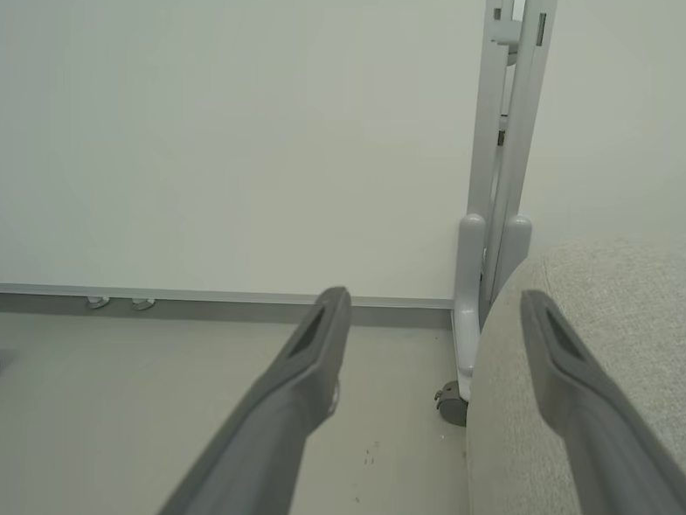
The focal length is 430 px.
Q: Does the gap between the lens and the surface at (417, 122) exceed 300 mm? Return a boolean.
A: True
Q: Find the depth of the surface at (379, 372). Answer in a sentence.
A: The surface at (379, 372) sits about 673 mm away.
Q: Compute the norm of the vector from the surface at (17, 177) to the surface at (437, 493). Tell me briefly.
A: Looks like 744 mm.
Q: Taking 870 mm as the threshold, is the surface at (437, 493) beyond it from the camera? Return a boolean.
A: False
Q: ok so the surface at (162, 27) and the surface at (17, 177), which one is further away from the camera in this shot
Answer in a sentence.
A: That would be the surface at (17, 177).
Q: In this image, which is closer: the surface at (503, 421) or the surface at (121, 491)? Answer in a sentence.
A: The surface at (503, 421) is nearer.
